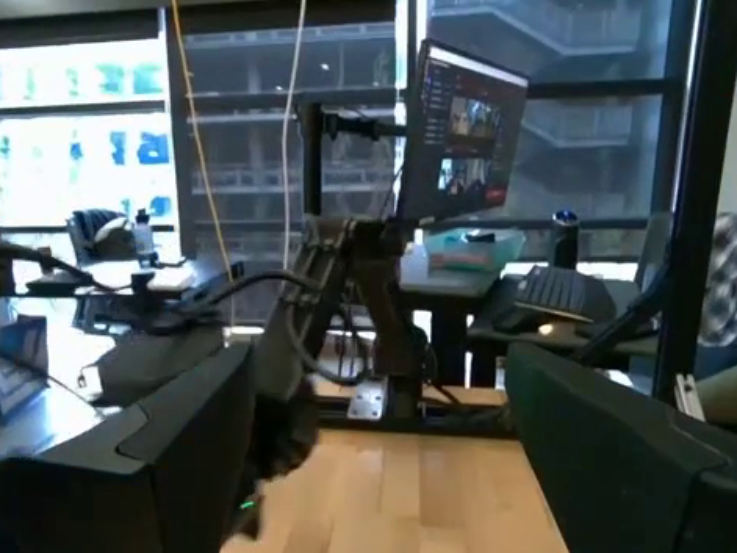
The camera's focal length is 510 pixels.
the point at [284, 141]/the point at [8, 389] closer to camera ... The point at [8, 389].
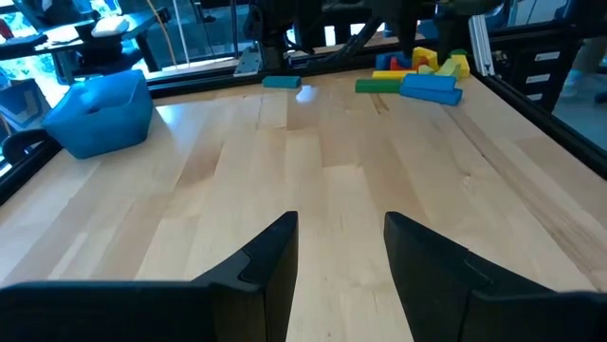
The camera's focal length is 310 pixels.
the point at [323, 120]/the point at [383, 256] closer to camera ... The point at [383, 256].
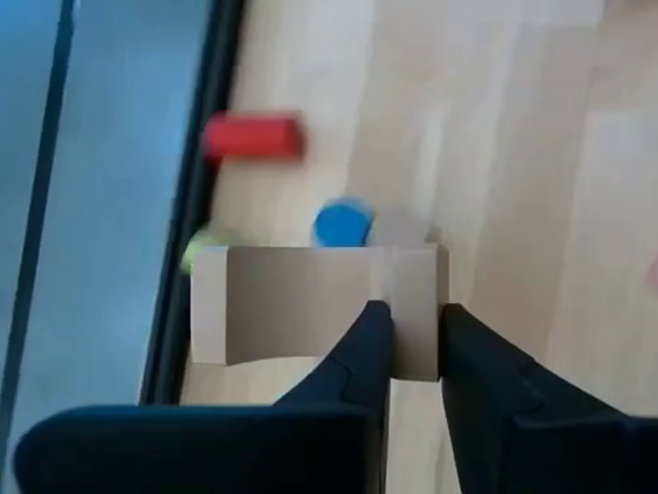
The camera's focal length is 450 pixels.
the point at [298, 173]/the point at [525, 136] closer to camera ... The point at [525, 136].
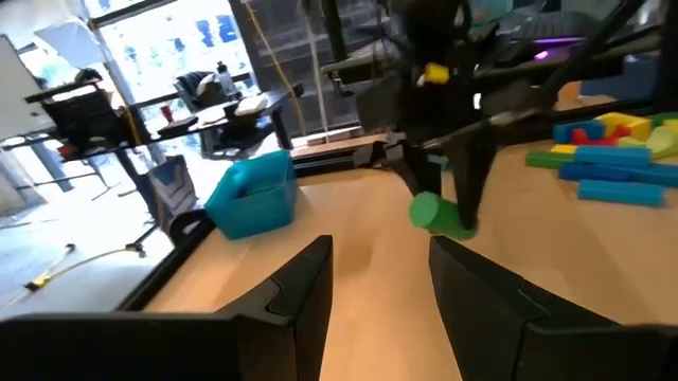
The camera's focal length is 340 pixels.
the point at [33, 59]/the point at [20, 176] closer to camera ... The point at [33, 59].
